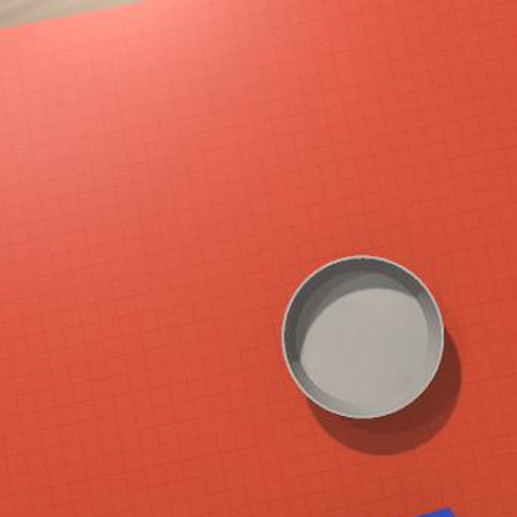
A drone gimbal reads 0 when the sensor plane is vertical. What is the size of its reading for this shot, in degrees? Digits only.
82
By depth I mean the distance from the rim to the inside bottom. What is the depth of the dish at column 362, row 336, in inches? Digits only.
0.6
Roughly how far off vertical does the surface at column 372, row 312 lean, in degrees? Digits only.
90
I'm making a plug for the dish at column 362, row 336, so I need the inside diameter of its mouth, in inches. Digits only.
2.7
